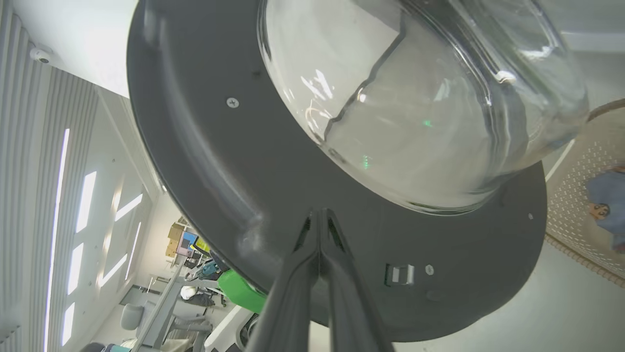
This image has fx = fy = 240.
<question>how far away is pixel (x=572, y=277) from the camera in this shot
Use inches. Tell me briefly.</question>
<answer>The estimated depth of pixel (x=572, y=277) from the camera is 15.0 inches.</answer>
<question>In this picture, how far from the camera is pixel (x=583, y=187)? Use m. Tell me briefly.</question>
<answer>Seen from the camera, pixel (x=583, y=187) lies at a depth of 0.365 metres.</answer>
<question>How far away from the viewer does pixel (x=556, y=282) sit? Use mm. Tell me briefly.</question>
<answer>Measured from the camera, pixel (x=556, y=282) is 397 millimetres away.</answer>
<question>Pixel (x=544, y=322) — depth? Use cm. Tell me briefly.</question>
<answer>In camera coordinates, pixel (x=544, y=322) has a depth of 39.1 centimetres.</answer>
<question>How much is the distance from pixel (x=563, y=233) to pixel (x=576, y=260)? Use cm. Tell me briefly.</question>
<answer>Taking depth into account, pixel (x=563, y=233) and pixel (x=576, y=260) are 5.0 centimetres apart.</answer>
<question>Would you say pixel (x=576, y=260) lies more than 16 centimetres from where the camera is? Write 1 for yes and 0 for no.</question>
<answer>1</answer>
